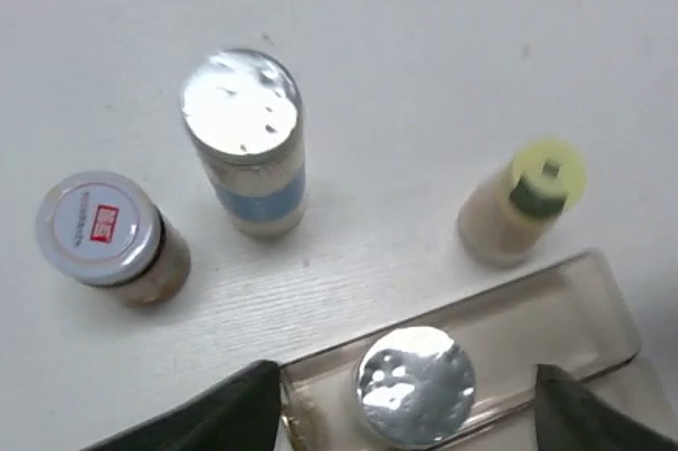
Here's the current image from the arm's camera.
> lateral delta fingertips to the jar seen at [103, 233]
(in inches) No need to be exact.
left: 7
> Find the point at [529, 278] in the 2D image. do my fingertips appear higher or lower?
lower
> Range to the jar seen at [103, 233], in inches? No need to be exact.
13
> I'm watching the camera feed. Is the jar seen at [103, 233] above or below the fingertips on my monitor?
above
